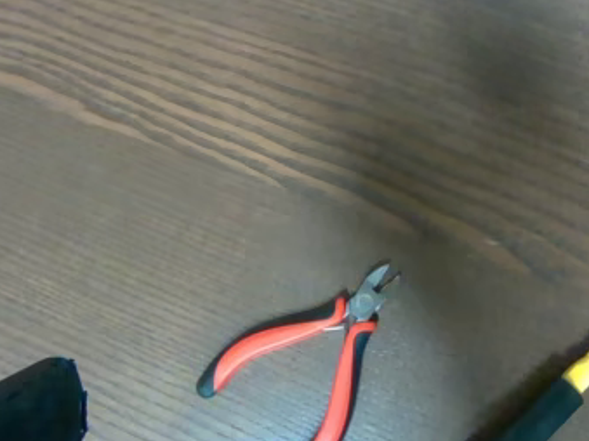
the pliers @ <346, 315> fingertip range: 19 centimeters
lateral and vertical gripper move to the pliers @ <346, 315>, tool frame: left: 1 centimeter, down: 10 centimeters
